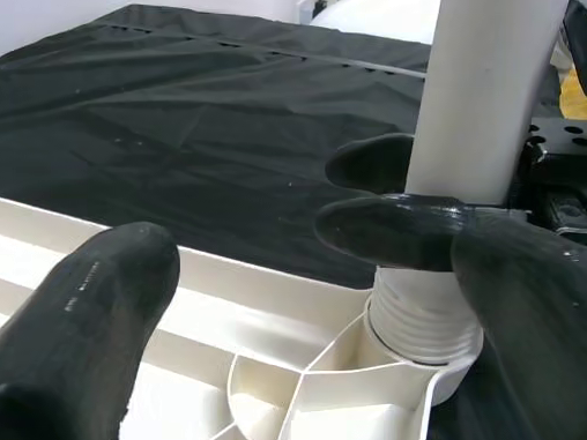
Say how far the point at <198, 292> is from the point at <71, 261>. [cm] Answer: About 20.1 cm, straight-line.
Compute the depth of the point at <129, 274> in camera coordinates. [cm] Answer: The depth is 7.5 cm.
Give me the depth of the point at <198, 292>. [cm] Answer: 27.1 cm or so.
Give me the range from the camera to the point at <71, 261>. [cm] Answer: Around 7.5 cm.
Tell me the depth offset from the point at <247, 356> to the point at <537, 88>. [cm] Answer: I'd say -7.0 cm.
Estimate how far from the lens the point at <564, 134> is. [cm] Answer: Maybe 16.2 cm.
